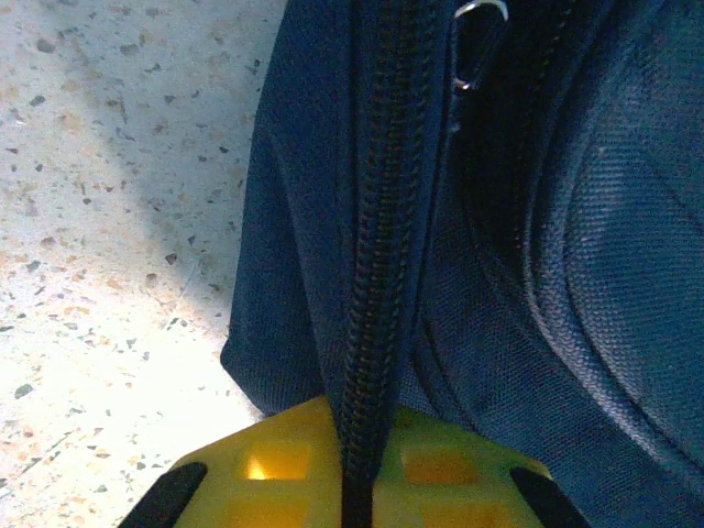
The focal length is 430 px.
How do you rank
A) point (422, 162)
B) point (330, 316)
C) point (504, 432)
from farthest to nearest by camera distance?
point (504, 432)
point (330, 316)
point (422, 162)

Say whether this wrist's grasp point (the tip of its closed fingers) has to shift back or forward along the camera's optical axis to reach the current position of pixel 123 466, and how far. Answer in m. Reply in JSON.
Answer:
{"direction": "forward", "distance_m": 0.028}

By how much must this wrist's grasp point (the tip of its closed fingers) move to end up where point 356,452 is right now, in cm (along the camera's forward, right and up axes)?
(-2.7, 0.0, 0.5)

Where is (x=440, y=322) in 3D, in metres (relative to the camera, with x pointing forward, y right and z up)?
(0.110, 0.023, -0.015)

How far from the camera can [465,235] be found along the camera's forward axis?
107 millimetres

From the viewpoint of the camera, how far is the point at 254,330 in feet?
0.349

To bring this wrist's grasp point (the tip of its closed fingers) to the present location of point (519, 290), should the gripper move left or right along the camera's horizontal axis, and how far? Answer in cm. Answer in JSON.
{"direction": "right", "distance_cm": 3.9}

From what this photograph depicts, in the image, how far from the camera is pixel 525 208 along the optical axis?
9.5 centimetres

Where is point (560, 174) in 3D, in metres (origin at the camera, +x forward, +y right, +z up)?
(0.091, 0.045, 0.019)

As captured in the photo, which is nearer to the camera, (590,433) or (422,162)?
(422,162)

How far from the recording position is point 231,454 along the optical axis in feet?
0.218

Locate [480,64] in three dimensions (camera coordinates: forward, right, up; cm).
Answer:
(9.3, 2.8, 4.4)

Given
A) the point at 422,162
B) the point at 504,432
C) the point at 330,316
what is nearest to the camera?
the point at 422,162

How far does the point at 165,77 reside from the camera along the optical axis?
0.323 feet

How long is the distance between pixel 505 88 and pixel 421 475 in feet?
0.262

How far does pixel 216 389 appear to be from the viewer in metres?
0.123

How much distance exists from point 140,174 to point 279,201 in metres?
0.036

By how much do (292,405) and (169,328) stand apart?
0.127ft

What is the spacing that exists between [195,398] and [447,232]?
84 mm

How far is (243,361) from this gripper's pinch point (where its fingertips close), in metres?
0.036

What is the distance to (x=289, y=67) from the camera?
8.6cm

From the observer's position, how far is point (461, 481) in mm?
68

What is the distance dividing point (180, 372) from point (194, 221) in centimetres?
4.3

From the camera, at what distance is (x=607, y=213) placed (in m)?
0.096

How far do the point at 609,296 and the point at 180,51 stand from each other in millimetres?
116

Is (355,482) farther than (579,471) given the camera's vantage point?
No

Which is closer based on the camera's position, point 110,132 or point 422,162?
point 422,162
